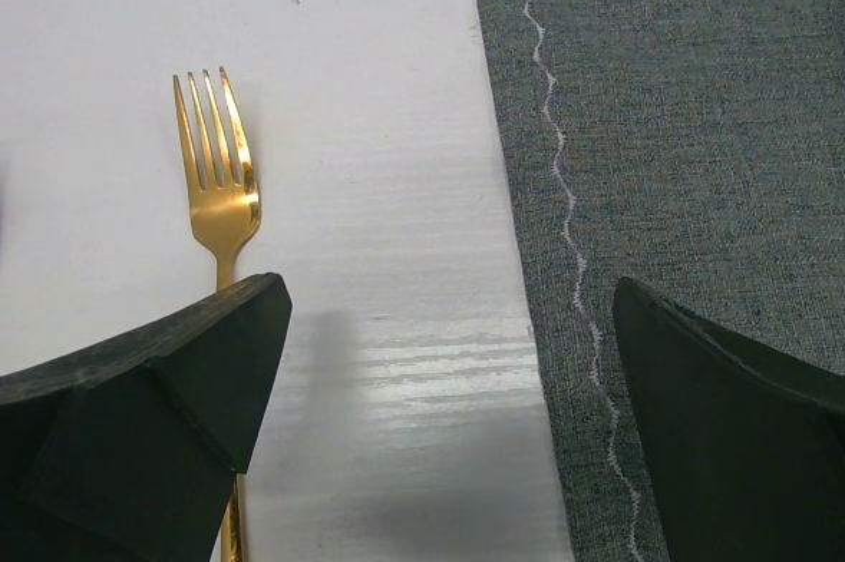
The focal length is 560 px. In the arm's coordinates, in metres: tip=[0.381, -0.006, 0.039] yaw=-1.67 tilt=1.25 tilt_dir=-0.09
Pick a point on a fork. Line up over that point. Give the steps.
Fork: at (224, 204)
Spot straight below the gripper: (454, 308)
Offset right in the image ≈ -0.079 m
Offset up in the image ≈ 0.033 m
Image right, in the arm's axes = (cos(yaw), sin(yaw)) = (cos(-1.67), sin(-1.67)) = (-0.099, -0.995)
Image up, in the arm's axes = (-sin(yaw), cos(yaw)) = (0.995, -0.099)
Move = offset right × image right + offset up × image up = -0.079 × (-0.099, -0.995) + 0.033 × (0.995, -0.099) = (0.041, 0.075) m
Target = tip + move = (0.381, -0.006) + (0.041, 0.075) = (0.422, 0.069) m
Length of the move = √(0.041² + 0.075²) = 0.085 m
Already lined up (within 0.02 m)? 0.085 ≥ 0.02, so no
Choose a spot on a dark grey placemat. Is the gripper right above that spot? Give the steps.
Dark grey placemat: at (719, 154)
Spot straight below the gripper: (454, 308)
Offset right in the image ≈ 0.090 m
Offset up in the image ≈ 0.054 m
Image right, in the arm's axes = (cos(yaw), sin(yaw)) = (cos(-1.67), sin(-1.67)) = (-0.099, -0.995)
Image up, in the arm's axes = (-sin(yaw), cos(yaw)) = (0.995, -0.099)
Move = offset right × image right + offset up × image up = 0.090 × (-0.099, -0.995) + 0.054 × (0.995, -0.099) = (0.045, -0.095) m
Target = tip + move = (0.381, -0.006) + (0.045, -0.095) = (0.426, -0.101) m
Length of the move = √(0.045² + (-0.095)²) = 0.105 m
Lined up (within 0.02 m)? 0.105 ≥ 0.02, so no
